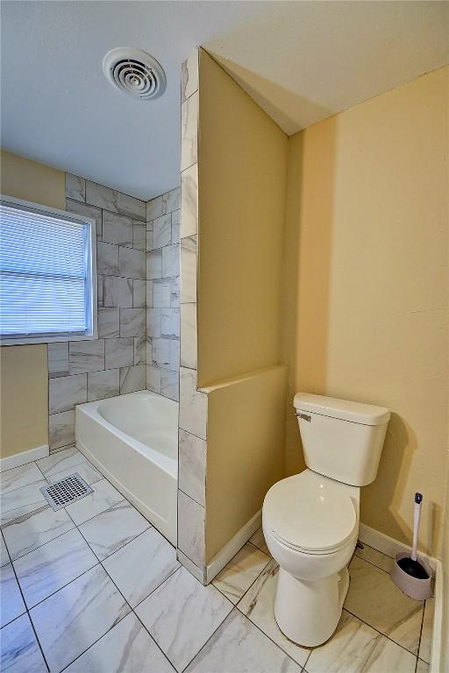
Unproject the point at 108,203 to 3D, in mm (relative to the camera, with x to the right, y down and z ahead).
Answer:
(-1108, -1266, 2502)

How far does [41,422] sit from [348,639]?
7.80 ft

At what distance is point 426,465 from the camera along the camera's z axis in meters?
1.31

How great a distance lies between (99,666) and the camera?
0.94m

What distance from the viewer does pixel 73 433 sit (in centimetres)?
238

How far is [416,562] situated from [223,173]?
2.12 m

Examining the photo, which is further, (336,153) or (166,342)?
(166,342)

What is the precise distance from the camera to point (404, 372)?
4.43 feet

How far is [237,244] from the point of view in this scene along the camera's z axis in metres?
1.38

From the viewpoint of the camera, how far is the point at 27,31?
3.60ft

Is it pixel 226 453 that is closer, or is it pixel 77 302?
pixel 226 453

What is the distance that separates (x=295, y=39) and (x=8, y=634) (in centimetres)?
267

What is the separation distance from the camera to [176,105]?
1.47m

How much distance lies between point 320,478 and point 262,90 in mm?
2047

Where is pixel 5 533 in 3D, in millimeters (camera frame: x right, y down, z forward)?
(-1242, 1118, 1490)

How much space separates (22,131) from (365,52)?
2042 millimetres

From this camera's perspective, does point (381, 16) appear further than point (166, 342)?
No

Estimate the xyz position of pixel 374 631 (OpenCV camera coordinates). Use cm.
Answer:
(61, 120, 107)

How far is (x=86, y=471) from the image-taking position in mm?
2072

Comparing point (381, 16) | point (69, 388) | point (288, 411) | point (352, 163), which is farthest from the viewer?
point (69, 388)

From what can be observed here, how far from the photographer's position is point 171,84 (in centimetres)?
132

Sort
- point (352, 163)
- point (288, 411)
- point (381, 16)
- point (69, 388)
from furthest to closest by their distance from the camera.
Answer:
point (69, 388)
point (288, 411)
point (352, 163)
point (381, 16)

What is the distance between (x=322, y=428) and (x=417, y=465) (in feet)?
1.64
